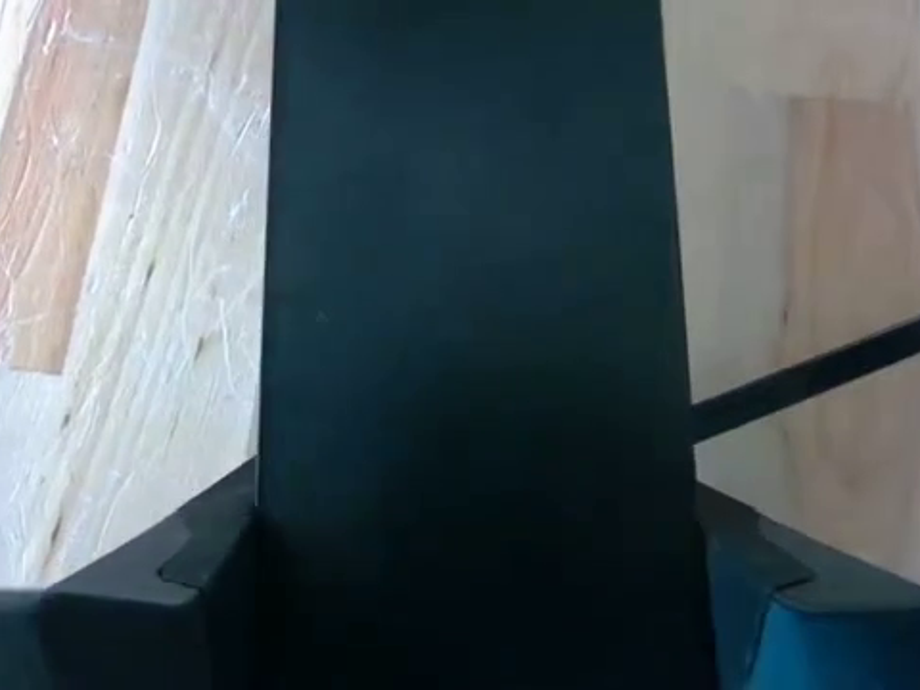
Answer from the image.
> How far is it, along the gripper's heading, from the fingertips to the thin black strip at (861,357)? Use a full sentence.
Projected onto the approach axis, the distance from the fingertips to the thin black strip at (861,357) comes to 0.7 in.
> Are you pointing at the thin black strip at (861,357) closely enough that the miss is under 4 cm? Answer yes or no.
no
